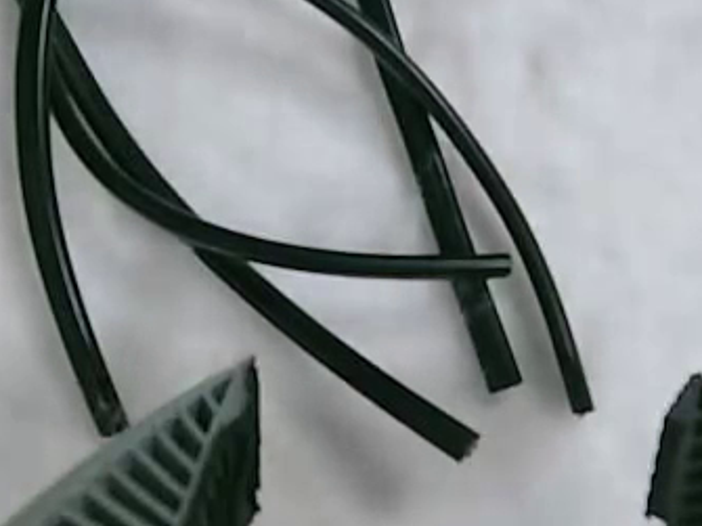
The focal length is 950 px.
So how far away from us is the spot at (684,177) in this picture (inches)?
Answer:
6.9 in
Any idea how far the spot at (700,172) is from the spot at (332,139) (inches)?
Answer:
2.6 in
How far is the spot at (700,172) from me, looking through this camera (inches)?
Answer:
7.0 in
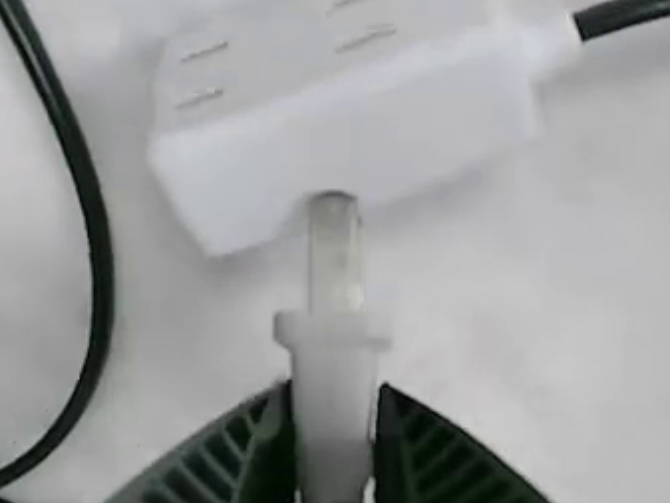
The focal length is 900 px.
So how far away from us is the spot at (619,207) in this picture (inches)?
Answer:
5.6 in
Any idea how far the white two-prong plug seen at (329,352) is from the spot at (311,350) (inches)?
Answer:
0.1 in
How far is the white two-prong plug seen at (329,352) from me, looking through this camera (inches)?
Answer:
4.5 in
